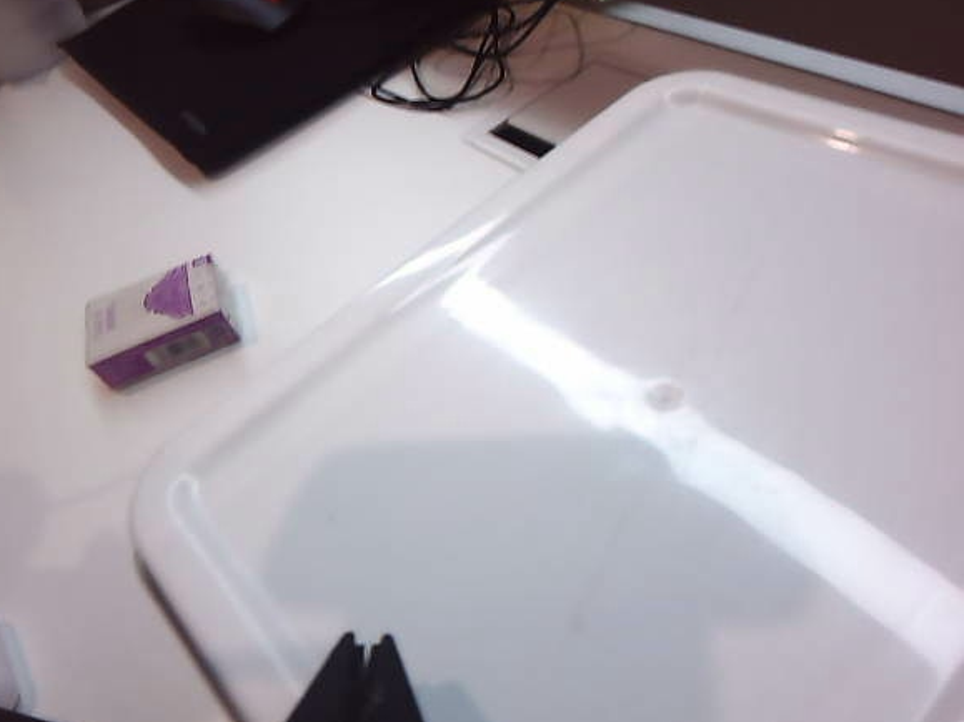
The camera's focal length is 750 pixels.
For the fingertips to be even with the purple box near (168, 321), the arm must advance 11.2 in.
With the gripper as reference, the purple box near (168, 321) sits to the left.
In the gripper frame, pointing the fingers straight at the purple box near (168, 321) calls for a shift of 5.5 in to the left and 4.0 in down.
